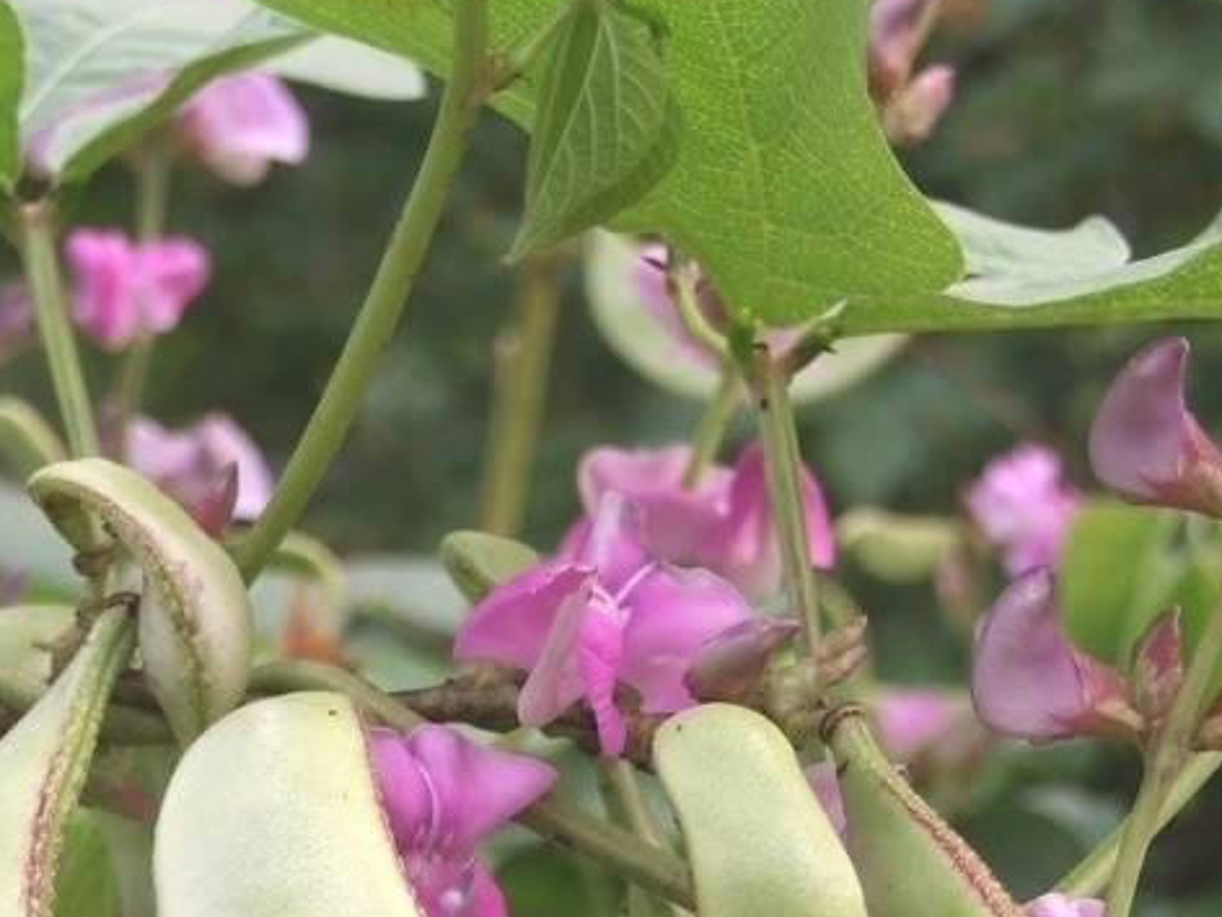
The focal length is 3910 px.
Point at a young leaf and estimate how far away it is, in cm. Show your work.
Position in the image: (596, 123)
Endpoints: (557, 242), (625, 9)
Span in the image = sqrt((625 - 557)^2 + (242 - 9)^2) = 243 px
Real span ≈ 2.2 cm
Depth = focal length * real span / span in the image = 3910 * 2.2 / 243 = 35.4 cm
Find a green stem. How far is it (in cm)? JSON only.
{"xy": [1176, 739], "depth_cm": 35.9}
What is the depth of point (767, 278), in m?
0.388
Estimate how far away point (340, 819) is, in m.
0.326
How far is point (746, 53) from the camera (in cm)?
36.0
